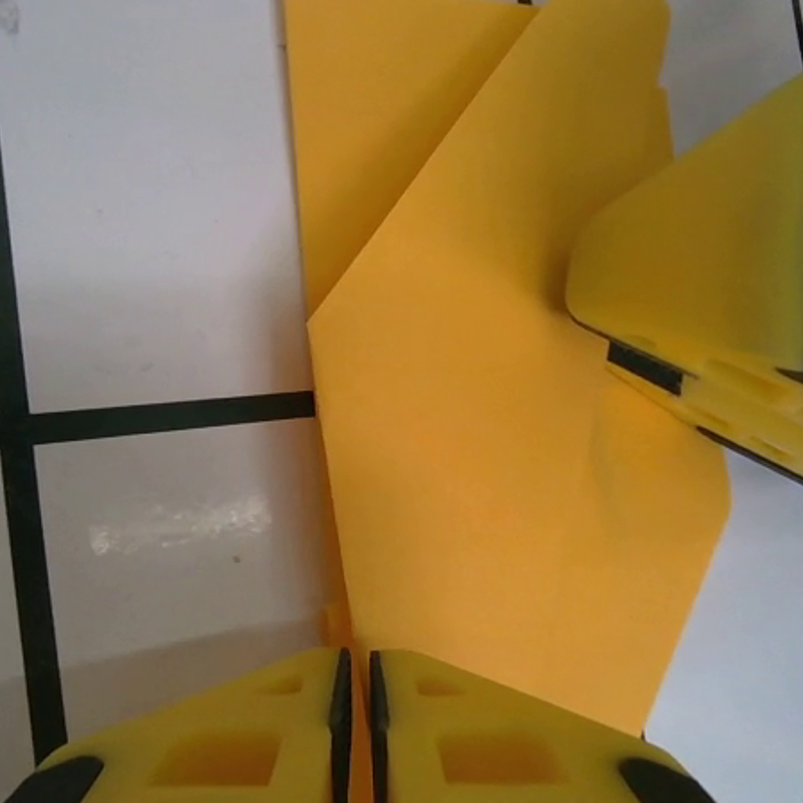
How far left/right must the TCP travel to sit in line with the paper located at [499, 420]?
[A] 0.02 m right
[B] 0.02 m left
A
how far in front of the tool tip is the paper located at [499, 420], along the approach
No need to be exact.
0.03 m.
